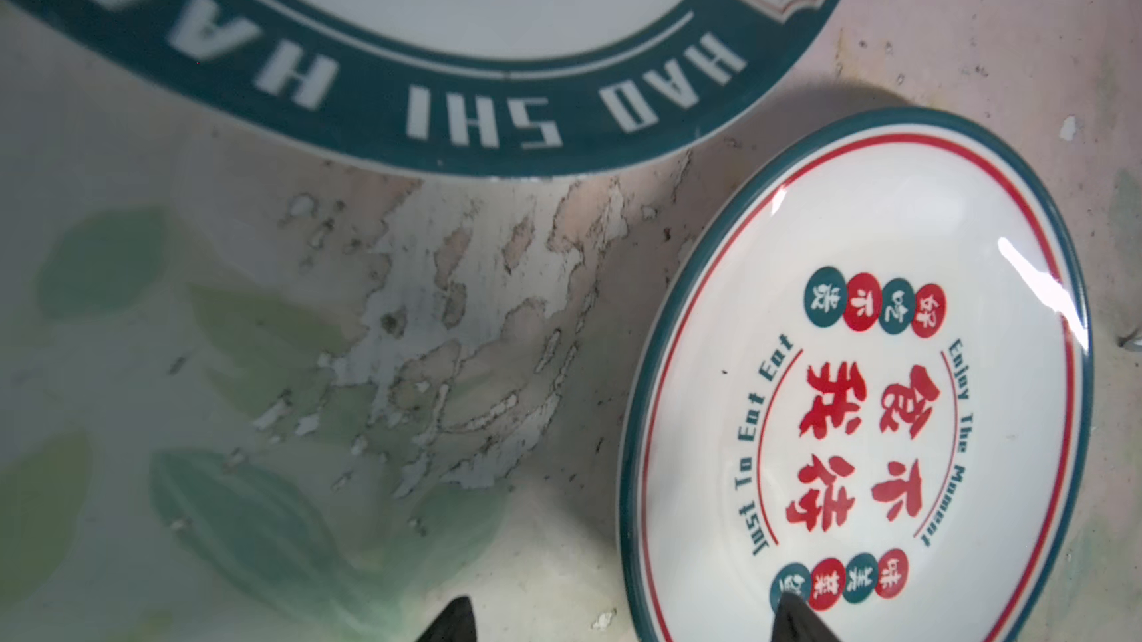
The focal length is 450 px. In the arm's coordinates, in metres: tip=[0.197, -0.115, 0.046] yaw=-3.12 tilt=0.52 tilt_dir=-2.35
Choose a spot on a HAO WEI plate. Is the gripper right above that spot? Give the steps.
HAO WEI plate: pixel (853, 448)
Going straight down, the gripper lands at: (566, 530)
Error right in the image ≈ 0.103 m
Error up in the image ≈ 0.012 m
Image right, in the arm's axes = (cos(yaw), sin(yaw)) = (cos(-3.12), sin(-3.12)) = (-1.000, -0.022)
Image up, in the arm's axes = (-sin(yaw), cos(yaw)) = (0.022, -1.000)
Move = error right × image right + error up × image up = 0.103 × (-1.000, -0.022) + 0.012 × (0.022, -1.000) = (-0.103, -0.014) m
New position = tip + move = (0.197, -0.115) + (-0.103, -0.014) = (0.094, -0.129) m
Length of the move = √((-0.103)² + (-0.014)²) = 0.104 m
Lined up (within 0.02 m)? 0.104 ≥ 0.02, so no
